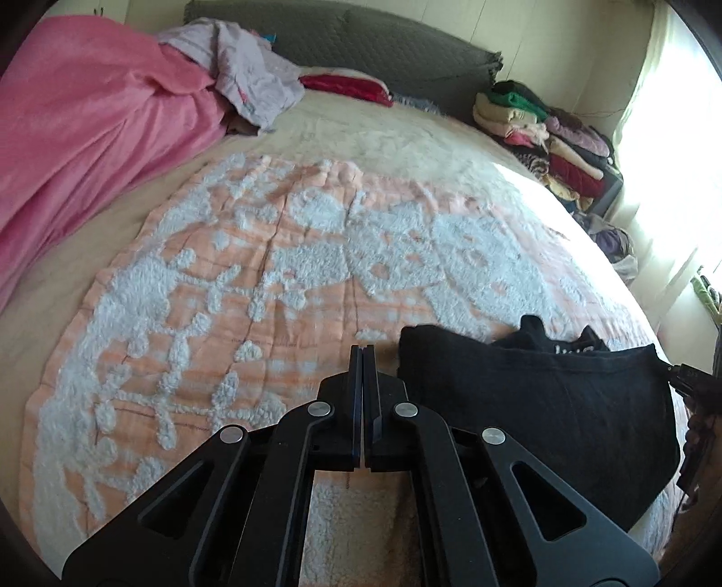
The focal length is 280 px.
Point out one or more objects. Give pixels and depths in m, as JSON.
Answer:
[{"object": "black garment", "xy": [542, 407], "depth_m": 0.165}]

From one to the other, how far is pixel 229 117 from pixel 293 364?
50.3cm

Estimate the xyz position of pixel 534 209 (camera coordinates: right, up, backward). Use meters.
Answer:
(0.440, 0.198, -0.586)

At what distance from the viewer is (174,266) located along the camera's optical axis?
0.19m

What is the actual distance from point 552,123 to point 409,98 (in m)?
0.89

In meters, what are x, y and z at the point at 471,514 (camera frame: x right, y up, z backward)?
(0.023, -0.046, -0.039)

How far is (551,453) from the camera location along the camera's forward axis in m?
0.14

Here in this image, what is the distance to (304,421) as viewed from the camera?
7.2cm

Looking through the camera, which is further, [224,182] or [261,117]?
[261,117]

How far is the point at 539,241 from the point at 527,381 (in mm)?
375

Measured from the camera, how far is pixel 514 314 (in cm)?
26.6

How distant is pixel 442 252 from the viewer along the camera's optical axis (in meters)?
0.31

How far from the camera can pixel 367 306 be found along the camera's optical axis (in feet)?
0.73

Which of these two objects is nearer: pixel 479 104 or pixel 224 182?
pixel 224 182

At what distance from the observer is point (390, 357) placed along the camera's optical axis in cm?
18.9

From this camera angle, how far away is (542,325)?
0.23 m

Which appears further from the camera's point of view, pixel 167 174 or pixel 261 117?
pixel 261 117

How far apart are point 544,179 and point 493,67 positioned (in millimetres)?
879
